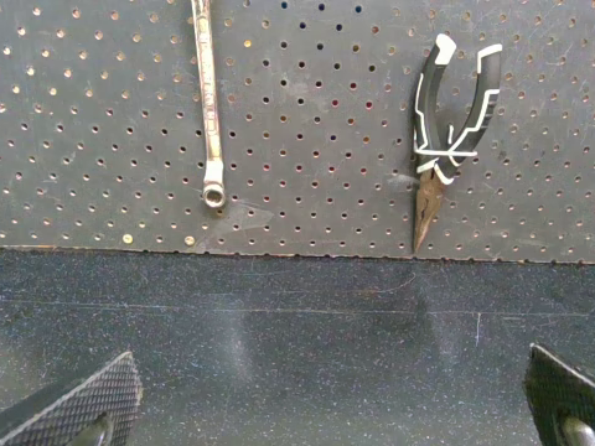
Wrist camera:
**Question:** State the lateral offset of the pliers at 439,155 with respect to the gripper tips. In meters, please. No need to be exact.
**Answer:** Right: 0.07 m.

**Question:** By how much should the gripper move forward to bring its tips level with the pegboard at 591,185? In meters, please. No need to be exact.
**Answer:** Approximately 0.26 m.

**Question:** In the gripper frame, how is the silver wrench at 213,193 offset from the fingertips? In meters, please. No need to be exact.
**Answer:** Left: 0.10 m, down: 0.05 m, forward: 0.22 m.

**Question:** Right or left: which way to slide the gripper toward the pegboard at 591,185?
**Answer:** Right.

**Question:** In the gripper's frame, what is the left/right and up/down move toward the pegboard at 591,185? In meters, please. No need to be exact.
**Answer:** Right: 0.21 m, down: 0.05 m.

